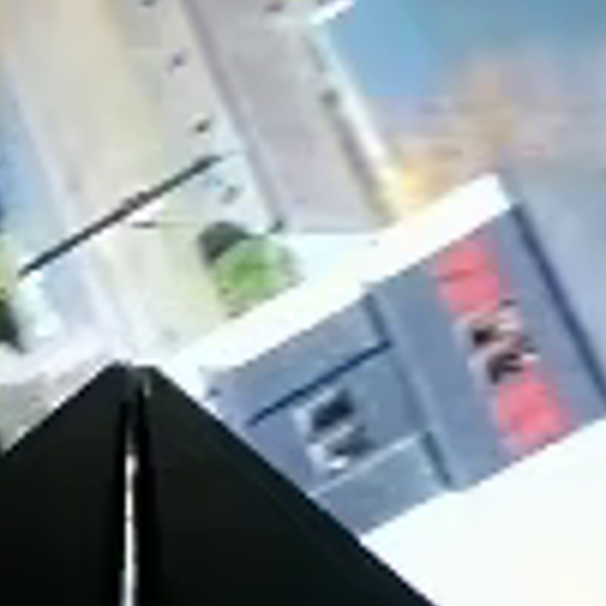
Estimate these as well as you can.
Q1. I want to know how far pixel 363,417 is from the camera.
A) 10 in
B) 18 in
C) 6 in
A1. B

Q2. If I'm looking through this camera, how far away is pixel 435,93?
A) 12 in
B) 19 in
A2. B

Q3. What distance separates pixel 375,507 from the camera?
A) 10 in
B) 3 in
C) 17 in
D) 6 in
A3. C

